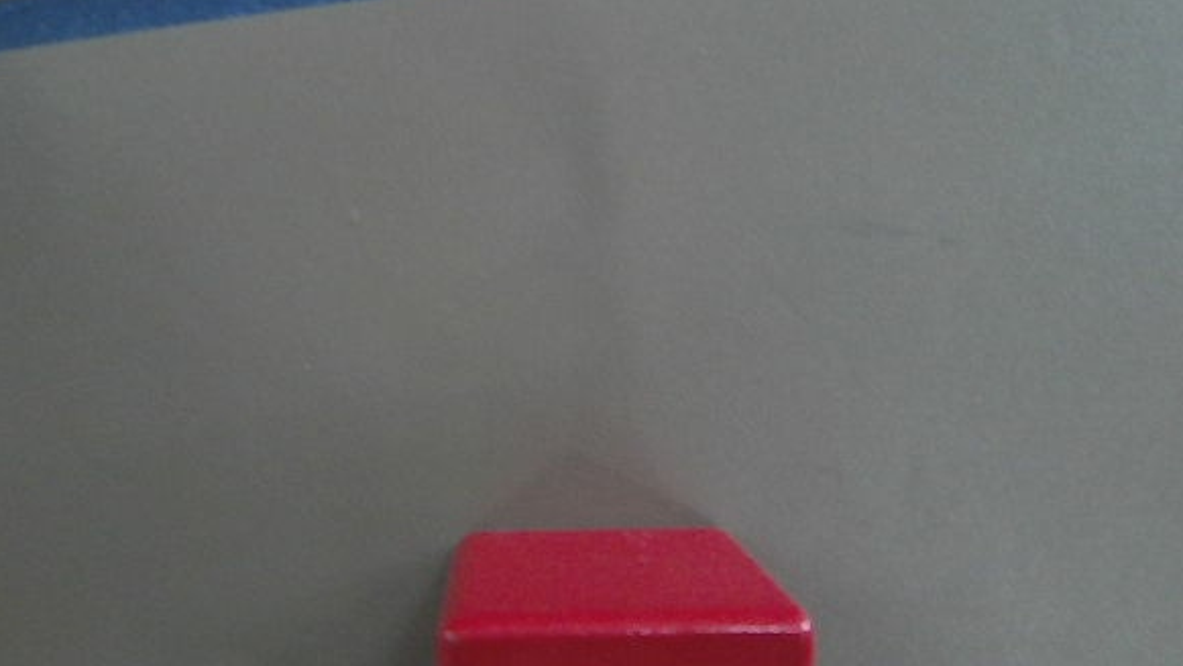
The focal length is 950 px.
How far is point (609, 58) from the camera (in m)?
0.184
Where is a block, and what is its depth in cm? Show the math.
Position in the image: (607, 612)
Edge pixels: (442, 614), (805, 614)
Span in the image = 805 - 442 = 363 px
Real span ≈ 5.0 cm
Distance = focal length × real span / span in the image = 950 × 5.0 / 363 = 13.1 cm
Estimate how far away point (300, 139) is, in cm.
18.0
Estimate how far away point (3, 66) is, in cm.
17.9
